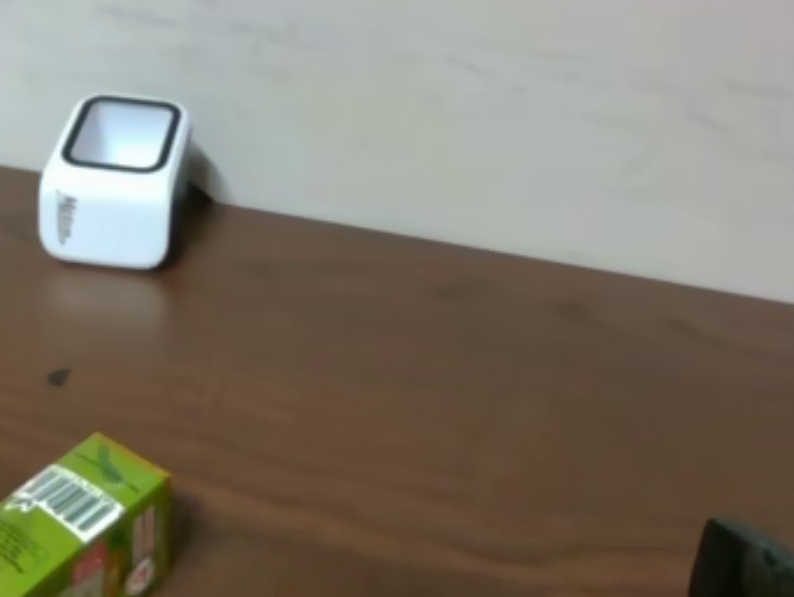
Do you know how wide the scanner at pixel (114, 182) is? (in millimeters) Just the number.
89
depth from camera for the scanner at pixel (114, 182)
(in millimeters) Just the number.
476
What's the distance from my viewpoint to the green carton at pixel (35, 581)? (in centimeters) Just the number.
21.7
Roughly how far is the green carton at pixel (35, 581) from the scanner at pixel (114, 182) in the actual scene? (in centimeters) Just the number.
30.9
